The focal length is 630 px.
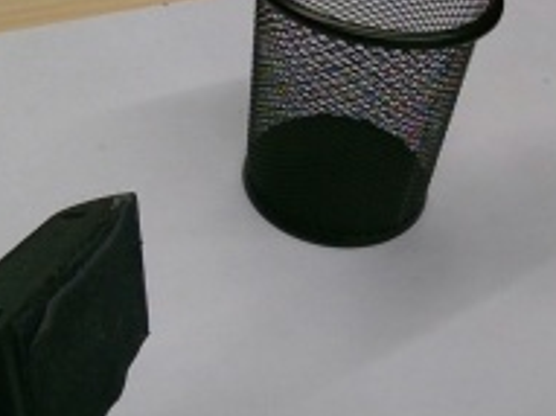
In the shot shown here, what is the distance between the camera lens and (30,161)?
285 millimetres

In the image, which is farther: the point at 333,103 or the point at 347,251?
the point at 347,251

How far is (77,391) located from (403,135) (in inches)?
6.56

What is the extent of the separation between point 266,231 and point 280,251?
0.013 meters

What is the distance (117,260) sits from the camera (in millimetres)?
91

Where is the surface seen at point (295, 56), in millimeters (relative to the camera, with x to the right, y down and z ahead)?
(6, -50, 211)

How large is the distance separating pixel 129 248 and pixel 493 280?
0.638 feet

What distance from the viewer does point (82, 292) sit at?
0.265 feet

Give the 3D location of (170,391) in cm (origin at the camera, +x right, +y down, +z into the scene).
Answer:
(-3.5, 6.0, 21.0)

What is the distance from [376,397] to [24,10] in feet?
1.088

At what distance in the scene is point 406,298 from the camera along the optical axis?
24.4 cm

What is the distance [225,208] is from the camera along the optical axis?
10.75 inches

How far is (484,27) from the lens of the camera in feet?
0.668

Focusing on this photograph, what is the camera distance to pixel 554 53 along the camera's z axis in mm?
392

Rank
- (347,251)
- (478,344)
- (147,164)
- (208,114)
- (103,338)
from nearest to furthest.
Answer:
(103,338) → (478,344) → (347,251) → (147,164) → (208,114)

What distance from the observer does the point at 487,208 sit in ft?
0.934

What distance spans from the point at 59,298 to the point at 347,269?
0.606ft

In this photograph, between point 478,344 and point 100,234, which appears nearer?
point 100,234

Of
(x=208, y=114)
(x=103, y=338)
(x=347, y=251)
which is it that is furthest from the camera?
(x=208, y=114)

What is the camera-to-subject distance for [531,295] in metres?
0.249

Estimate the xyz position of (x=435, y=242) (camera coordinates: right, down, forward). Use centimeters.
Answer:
(6.8, 1.5, 26.6)

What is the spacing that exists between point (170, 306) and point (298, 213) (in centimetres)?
6.2

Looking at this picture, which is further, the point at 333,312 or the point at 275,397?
the point at 333,312
